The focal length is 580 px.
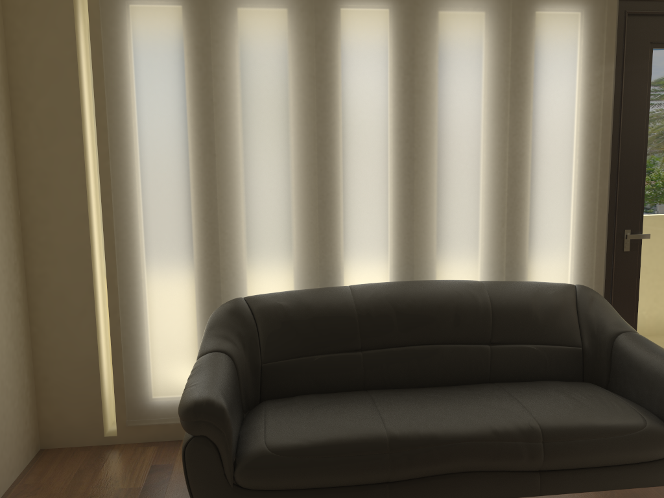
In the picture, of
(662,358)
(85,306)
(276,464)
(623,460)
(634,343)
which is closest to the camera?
(276,464)

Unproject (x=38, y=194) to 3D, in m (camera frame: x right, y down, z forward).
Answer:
(-1.56, -0.29, 3.05)

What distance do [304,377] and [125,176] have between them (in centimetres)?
142

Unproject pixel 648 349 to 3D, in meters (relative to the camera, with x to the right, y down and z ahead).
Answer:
(1.53, 0.48, 2.78)

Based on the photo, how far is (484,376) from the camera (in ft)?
9.72

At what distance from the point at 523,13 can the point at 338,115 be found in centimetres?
118

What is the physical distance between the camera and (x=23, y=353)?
9.97 ft

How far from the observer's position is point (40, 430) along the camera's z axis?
321cm

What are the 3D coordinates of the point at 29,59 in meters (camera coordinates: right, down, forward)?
(-1.56, -0.98, 2.96)

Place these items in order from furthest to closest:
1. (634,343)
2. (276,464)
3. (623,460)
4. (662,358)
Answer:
1. (634,343)
2. (662,358)
3. (623,460)
4. (276,464)

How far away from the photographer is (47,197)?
3056mm

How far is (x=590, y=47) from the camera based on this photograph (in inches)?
128

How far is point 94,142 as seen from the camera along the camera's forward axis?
3236 millimetres

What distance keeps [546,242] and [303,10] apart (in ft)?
6.25

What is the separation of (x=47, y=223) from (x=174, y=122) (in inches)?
34.2

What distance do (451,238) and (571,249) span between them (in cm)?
74

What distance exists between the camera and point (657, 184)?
3499mm

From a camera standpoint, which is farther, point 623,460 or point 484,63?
point 484,63

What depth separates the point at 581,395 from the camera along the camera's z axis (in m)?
2.70

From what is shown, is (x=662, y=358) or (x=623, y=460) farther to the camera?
(x=662, y=358)

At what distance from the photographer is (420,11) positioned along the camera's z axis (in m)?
3.13

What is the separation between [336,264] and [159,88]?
134cm

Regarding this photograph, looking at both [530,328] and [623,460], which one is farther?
[530,328]
